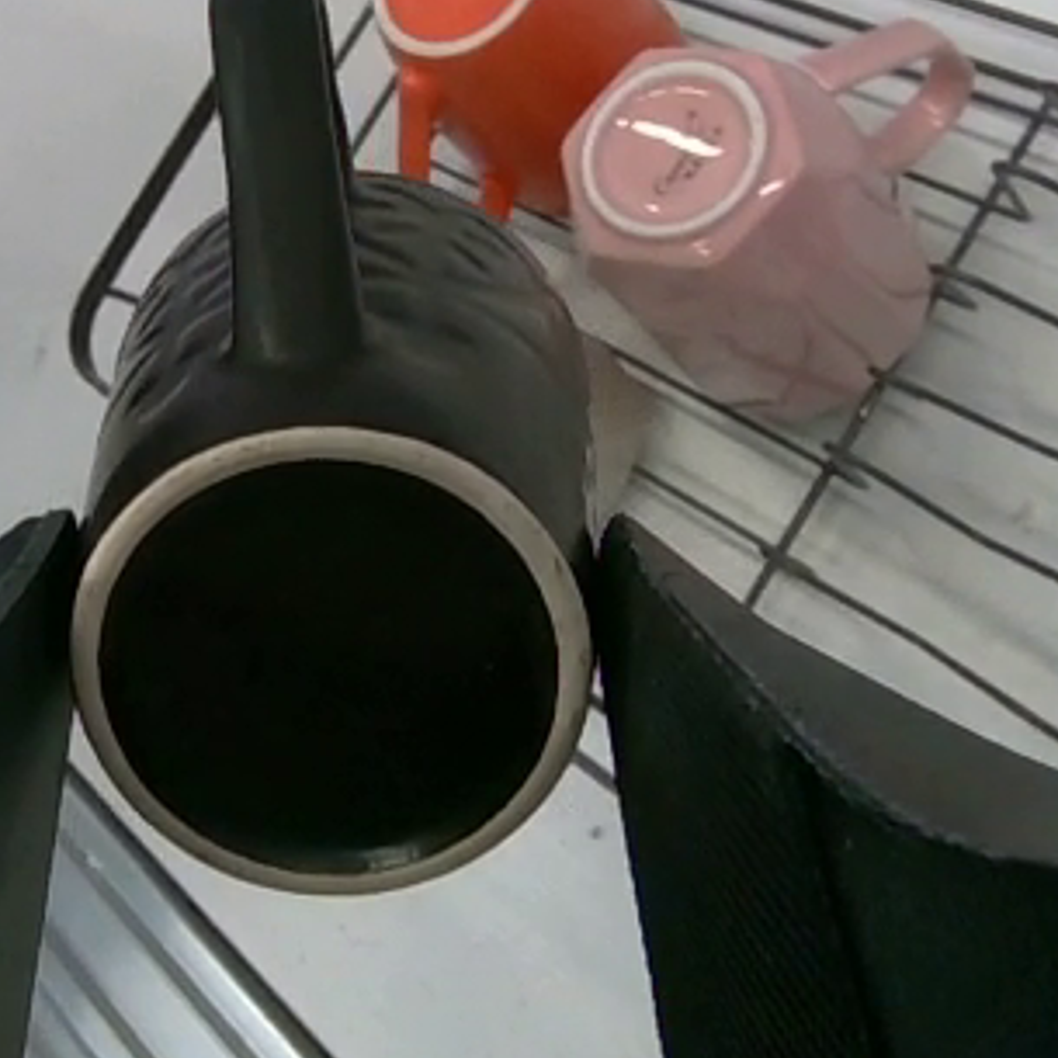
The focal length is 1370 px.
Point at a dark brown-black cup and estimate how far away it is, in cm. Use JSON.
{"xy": [331, 626], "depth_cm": 13.0}
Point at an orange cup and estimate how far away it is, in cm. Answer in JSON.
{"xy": [508, 8], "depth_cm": 38.4}
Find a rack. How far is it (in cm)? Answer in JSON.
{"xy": [1038, 535], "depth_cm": 39.1}
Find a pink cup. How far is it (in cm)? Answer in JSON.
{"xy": [740, 216], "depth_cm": 32.2}
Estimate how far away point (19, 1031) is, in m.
0.114
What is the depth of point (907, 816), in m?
0.063
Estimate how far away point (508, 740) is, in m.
0.131
